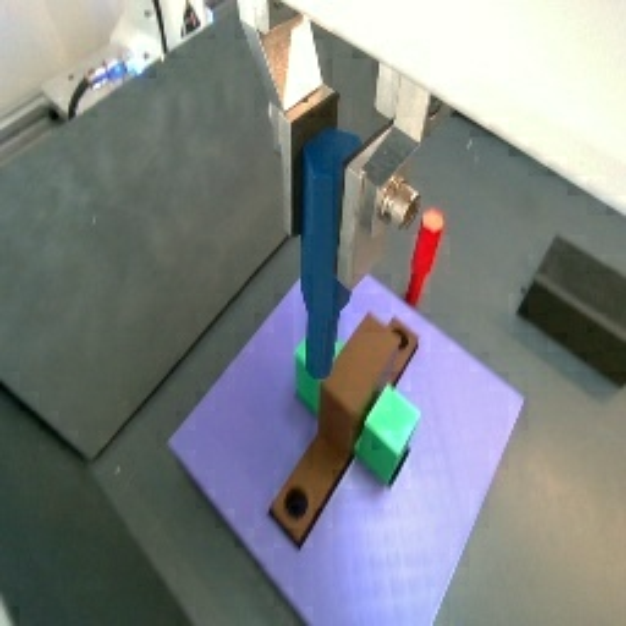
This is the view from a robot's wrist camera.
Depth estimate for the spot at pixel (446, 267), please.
491 mm
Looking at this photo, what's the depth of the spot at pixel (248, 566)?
339 mm
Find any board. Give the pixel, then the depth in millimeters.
(460, 431), 336 mm
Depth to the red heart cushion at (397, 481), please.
not in view
